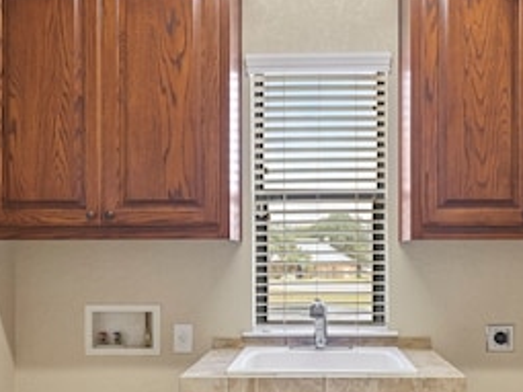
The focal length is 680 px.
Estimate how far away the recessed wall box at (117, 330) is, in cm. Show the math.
Edge pixels: (84, 330), (159, 330)
True size ≈ 31.3 cm
Apparent size = 159 - 84 = 75 px
Depth = focal length * true size / apparent size = 680 * 31.3 / 75 = 283.8 cm
